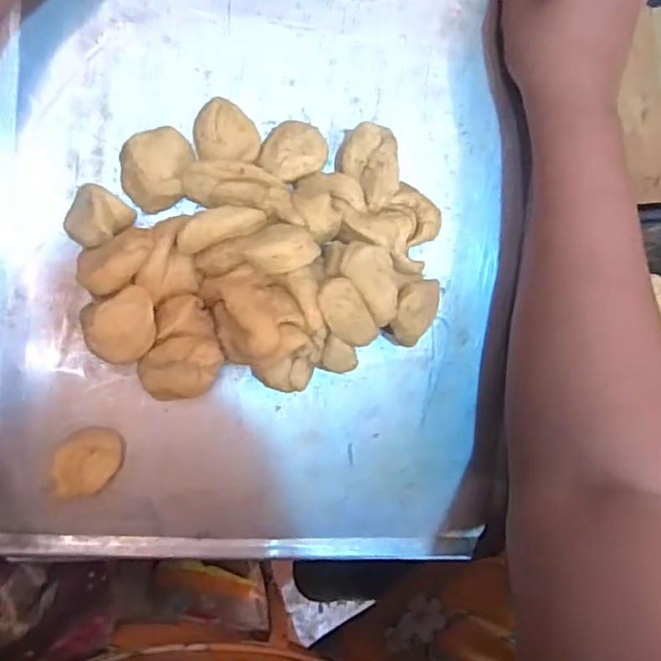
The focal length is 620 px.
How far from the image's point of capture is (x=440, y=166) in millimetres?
386

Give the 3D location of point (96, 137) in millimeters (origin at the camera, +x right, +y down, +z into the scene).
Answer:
(-129, -107, 343)

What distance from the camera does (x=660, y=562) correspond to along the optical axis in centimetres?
27.6

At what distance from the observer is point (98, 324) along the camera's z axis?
317mm

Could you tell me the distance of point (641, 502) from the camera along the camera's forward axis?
292mm

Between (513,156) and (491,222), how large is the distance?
0.043 meters

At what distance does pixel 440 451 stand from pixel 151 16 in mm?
309

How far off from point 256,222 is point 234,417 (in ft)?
0.385

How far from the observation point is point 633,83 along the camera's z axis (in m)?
0.817

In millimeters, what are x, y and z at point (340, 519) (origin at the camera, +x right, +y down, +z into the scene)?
(7, 119, 391)

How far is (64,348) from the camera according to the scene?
350mm

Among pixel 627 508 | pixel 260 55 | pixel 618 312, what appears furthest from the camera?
pixel 260 55

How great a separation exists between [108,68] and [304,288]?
0.162m

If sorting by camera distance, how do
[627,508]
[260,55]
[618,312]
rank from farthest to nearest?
[260,55] > [618,312] > [627,508]

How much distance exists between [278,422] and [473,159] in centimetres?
20.3

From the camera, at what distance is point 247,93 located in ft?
1.173

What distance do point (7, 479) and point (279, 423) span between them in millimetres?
156

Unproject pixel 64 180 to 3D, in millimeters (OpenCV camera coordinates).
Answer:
(-146, -83, 341)

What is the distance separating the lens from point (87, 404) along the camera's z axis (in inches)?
13.95

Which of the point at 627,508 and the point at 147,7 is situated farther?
the point at 147,7

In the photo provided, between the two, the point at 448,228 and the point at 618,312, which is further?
the point at 448,228

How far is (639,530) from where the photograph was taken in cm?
28.6
